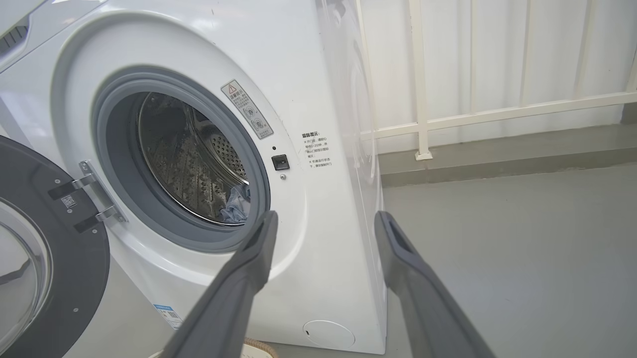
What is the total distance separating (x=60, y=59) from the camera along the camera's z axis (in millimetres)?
318

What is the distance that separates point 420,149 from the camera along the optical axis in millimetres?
1003

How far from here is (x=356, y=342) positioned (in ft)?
1.490

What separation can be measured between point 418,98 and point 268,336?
88.7 cm

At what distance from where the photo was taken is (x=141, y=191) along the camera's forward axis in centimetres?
46.6

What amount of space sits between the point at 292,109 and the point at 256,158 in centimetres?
10.0

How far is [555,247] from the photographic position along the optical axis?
587mm

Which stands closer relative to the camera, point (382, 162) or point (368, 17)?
point (368, 17)

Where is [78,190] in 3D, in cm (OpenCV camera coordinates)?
(-42.9, 2.1, 41.1)

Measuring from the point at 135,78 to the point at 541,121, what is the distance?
1271mm

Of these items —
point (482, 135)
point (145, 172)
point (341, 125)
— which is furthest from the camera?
point (482, 135)

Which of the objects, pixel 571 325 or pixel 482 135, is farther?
pixel 482 135

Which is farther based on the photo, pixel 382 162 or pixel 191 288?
pixel 382 162

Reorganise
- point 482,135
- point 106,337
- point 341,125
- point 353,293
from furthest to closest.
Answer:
1. point 482,135
2. point 106,337
3. point 353,293
4. point 341,125

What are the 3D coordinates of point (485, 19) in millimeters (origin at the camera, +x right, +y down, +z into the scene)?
(539, -517, 764)

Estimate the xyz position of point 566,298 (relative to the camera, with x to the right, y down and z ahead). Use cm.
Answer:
(50.7, 24.8, 47.4)

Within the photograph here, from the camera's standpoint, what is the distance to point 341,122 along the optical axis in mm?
274

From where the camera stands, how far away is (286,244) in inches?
15.35

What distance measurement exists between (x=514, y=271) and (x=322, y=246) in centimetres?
51.9

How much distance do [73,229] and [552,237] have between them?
1060mm

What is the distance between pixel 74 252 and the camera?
1.308 ft

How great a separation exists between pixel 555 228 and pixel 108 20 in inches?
40.12

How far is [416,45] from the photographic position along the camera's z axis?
818 millimetres
